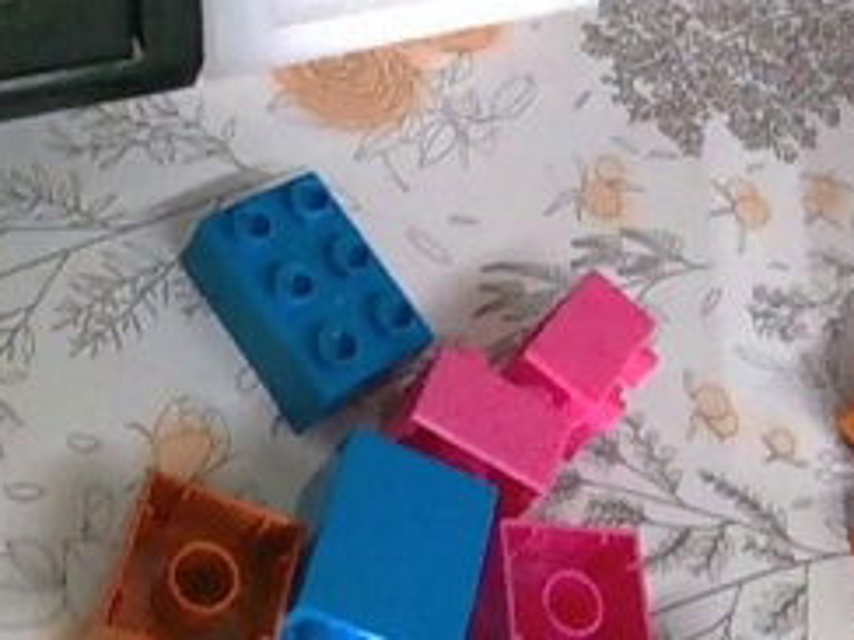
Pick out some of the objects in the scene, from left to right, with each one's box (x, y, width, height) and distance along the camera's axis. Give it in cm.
- blue toy brick: [182, 175, 252, 255]; 28.9 cm
- pink toy brick: [385, 346, 185, 172]; 27.3 cm
- pink toy brick: [504, 273, 150, 185]; 29.3 cm

